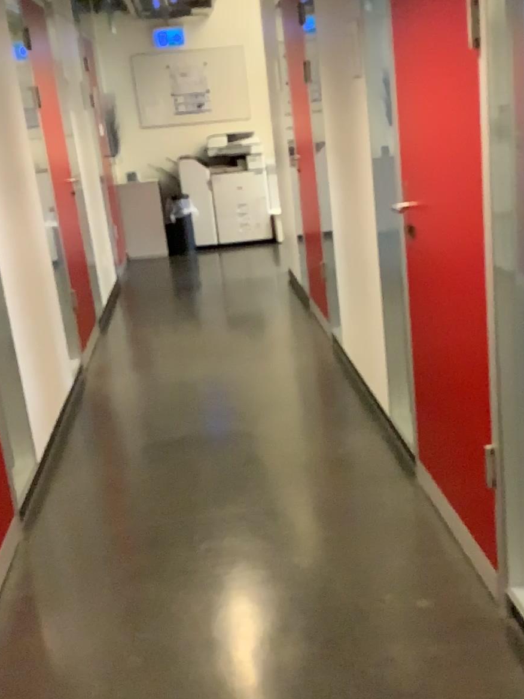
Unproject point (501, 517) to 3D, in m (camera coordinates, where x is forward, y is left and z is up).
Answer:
(2.65, -0.69, -0.48)

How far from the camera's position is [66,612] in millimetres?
2898

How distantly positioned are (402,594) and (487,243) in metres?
1.07

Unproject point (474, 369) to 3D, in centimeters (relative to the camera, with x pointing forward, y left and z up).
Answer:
(267, -61, -6)

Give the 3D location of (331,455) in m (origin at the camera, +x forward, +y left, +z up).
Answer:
(3.90, -0.29, -0.44)

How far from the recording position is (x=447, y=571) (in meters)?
2.87

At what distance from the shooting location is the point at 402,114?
3.01 m

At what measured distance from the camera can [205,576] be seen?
3.01m

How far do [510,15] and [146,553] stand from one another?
2042 millimetres

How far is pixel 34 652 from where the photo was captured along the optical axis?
269 centimetres

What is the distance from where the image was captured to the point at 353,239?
4.50m

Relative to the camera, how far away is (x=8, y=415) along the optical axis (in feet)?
11.6

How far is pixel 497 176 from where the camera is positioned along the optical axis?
2.36 metres

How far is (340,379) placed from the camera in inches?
195
